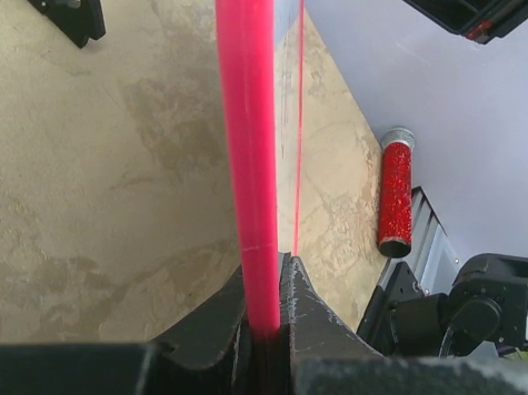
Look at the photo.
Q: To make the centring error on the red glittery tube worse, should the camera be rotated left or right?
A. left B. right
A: A
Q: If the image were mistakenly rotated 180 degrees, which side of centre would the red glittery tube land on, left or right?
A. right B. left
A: B
